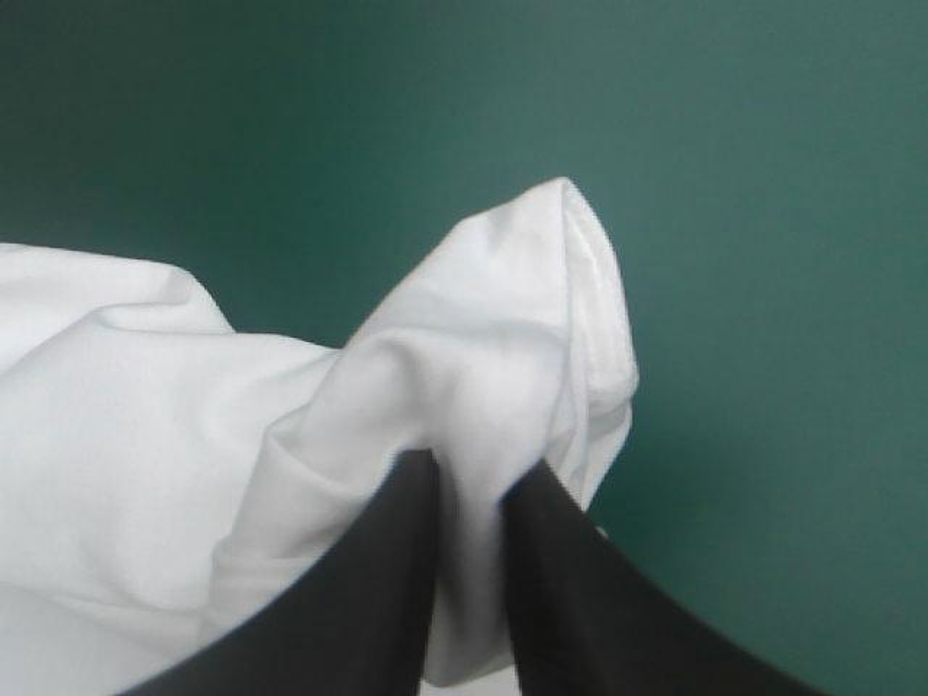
How far do the fingertips need to slide left or right to match up with the T-shirt near (479, 364)?

Right: 0.1cm

How much distance separates the camera from the T-shirt near (479, 364)?
a: 5.0cm b: 10.8cm

b

To point my fingers straight at the T-shirt near (479, 364), up or down in my image?
a: up b: down

a

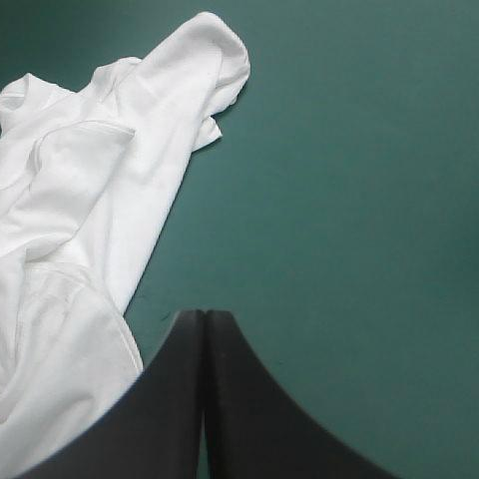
How far do the fingertips need to slide left or right to match up with the T-shirt near (30, 250)?
a: left: 12.6cm b: right: 12.6cm

a

How much distance separates the camera from the T-shirt near (30, 250)?
a: 79.5cm b: 36.3cm c: 16.6cm d: 174.1cm

b

